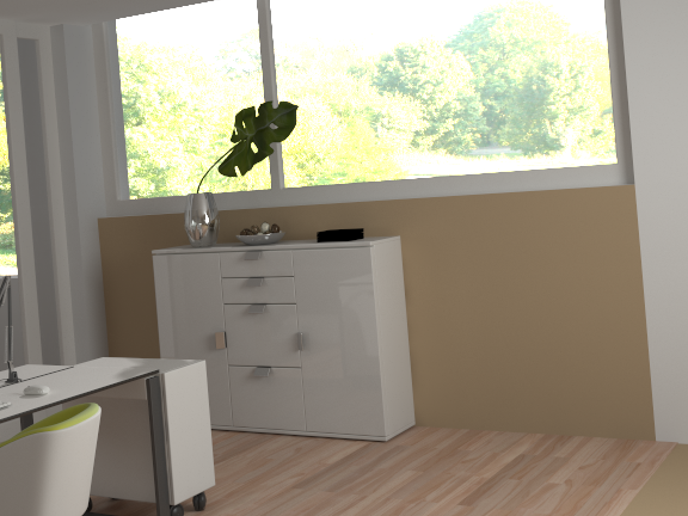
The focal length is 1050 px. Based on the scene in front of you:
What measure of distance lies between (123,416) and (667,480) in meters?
2.44

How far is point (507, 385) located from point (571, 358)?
40 cm

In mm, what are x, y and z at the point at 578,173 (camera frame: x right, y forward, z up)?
(1241, 5617, 450)

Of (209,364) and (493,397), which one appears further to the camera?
(209,364)

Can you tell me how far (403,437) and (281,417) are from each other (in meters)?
0.72

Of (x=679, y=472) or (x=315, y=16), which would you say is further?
(x=315, y=16)

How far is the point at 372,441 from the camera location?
5879mm

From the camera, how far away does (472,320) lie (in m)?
5.90

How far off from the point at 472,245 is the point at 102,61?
2.97 m

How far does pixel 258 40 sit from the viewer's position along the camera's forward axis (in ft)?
21.3

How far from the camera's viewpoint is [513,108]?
576 cm

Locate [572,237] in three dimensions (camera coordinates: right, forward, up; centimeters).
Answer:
(120, 558, 11)

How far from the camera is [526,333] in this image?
5763mm

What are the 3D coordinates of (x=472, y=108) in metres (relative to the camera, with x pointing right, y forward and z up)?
(0.72, 5.88, 0.84)

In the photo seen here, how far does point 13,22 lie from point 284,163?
1986mm

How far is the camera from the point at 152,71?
22.7 feet

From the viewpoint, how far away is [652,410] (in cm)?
549

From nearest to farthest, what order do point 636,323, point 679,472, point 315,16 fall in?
point 679,472, point 636,323, point 315,16

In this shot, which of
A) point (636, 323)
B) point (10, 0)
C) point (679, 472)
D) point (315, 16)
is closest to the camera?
point (679, 472)

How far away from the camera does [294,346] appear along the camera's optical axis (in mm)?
6034

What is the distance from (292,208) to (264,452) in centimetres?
147

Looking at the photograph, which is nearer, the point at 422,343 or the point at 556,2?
the point at 556,2

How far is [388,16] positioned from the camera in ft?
19.9
